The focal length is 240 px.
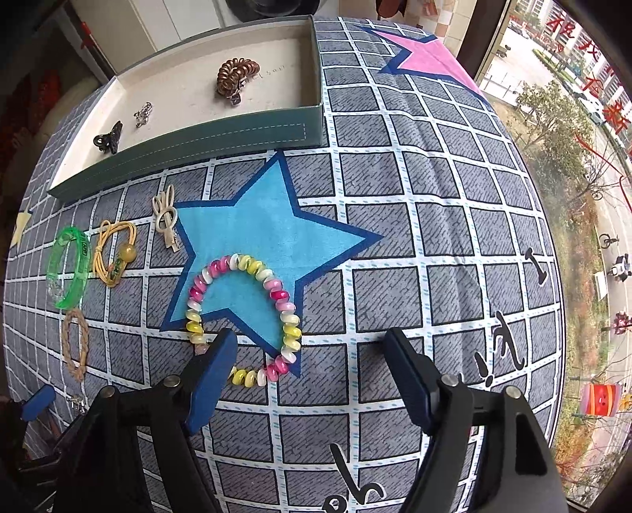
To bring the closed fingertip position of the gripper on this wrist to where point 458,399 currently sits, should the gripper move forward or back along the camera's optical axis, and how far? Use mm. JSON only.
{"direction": "back", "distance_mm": 70}

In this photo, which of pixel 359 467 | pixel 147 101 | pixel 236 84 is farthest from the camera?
pixel 147 101

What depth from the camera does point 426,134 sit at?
14.8 centimetres

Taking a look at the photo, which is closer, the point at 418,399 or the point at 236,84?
the point at 418,399

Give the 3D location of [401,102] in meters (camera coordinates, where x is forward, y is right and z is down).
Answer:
(0.155, 0.076, -0.138)

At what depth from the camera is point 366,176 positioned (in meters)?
0.14

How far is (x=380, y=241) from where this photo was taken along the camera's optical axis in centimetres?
13.2

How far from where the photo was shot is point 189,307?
0.406 ft

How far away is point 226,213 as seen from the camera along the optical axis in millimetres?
142

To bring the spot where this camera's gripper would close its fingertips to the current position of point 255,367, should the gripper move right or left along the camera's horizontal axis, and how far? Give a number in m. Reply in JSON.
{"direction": "left", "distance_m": 0.030}

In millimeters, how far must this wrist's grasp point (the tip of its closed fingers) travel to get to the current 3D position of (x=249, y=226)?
72

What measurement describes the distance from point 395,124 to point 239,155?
0.380 feet

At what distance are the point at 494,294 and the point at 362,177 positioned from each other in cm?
11.3

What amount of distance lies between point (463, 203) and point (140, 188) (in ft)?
0.79

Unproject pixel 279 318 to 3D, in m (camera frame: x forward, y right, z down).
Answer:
(0.126, -0.016, 0.026)

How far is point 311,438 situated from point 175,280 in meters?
0.12

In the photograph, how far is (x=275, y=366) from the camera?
11.4cm

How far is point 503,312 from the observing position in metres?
0.12

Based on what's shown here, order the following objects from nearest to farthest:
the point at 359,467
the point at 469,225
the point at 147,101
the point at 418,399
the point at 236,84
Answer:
1. the point at 418,399
2. the point at 359,467
3. the point at 469,225
4. the point at 236,84
5. the point at 147,101

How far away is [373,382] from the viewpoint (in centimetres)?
11.5

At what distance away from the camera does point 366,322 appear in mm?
123

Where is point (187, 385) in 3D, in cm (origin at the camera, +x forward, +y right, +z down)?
(6.9, -4.2, 4.0)

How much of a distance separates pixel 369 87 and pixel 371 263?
156 millimetres

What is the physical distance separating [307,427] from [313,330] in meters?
0.06

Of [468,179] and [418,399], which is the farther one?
[468,179]

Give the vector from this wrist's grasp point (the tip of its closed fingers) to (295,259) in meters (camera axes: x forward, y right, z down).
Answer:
(0.003, -0.009, -0.042)

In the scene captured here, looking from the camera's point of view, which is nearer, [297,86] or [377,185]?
[377,185]
